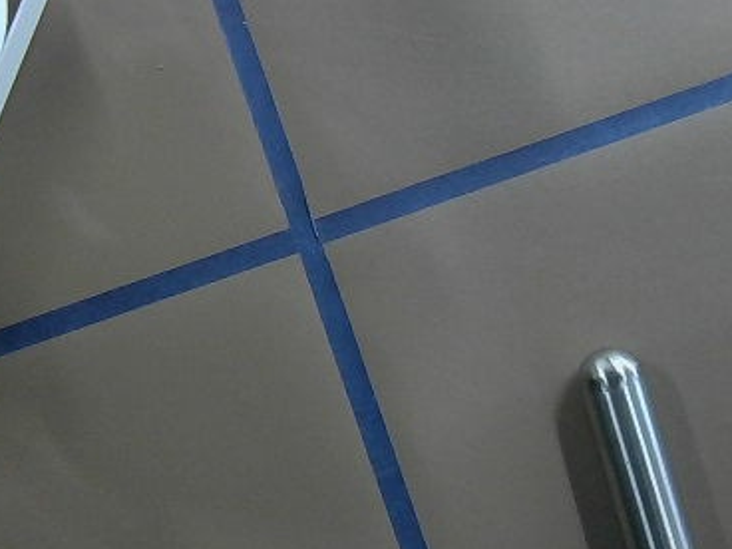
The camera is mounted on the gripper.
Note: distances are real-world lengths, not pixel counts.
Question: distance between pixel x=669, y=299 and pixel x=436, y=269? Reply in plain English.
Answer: 8.8 cm

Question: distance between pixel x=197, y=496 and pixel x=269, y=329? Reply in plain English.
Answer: 6.8 cm

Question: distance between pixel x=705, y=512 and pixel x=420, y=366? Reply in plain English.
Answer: 11.9 cm

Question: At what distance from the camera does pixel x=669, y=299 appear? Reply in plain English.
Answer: 34.0 cm, roughly.

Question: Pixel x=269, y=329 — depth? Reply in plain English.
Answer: 35.4 cm from the camera.

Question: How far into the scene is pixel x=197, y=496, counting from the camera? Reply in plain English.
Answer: Roughly 35.7 cm from the viewpoint.

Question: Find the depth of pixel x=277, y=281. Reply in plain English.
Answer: Estimated at 35.4 cm.

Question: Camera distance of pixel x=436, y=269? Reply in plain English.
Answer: Pixel x=436, y=269 sits about 34.9 cm away.

